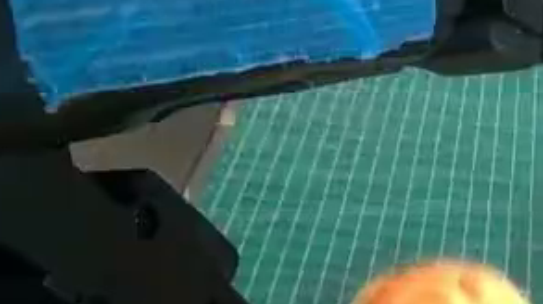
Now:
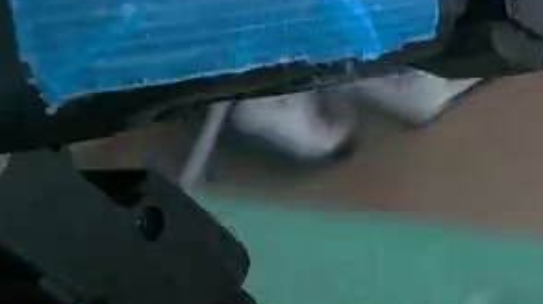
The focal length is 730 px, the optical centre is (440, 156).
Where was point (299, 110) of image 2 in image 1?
out of view
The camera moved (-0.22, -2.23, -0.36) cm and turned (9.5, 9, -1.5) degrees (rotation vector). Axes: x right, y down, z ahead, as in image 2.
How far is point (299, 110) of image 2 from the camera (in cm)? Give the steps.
In image 1: out of view, so can't triangulate
Estimated depth ≈ 141.9 cm
